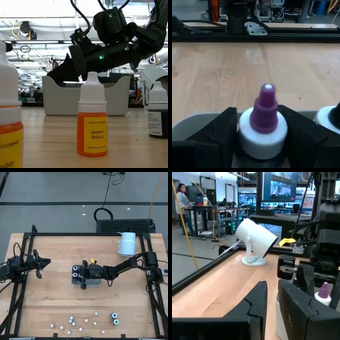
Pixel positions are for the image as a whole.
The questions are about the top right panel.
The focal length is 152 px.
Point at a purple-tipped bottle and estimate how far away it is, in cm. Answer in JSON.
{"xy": [263, 122], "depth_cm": 7.8}
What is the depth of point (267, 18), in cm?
183.3
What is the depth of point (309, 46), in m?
0.406
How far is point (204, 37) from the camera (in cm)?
39.9
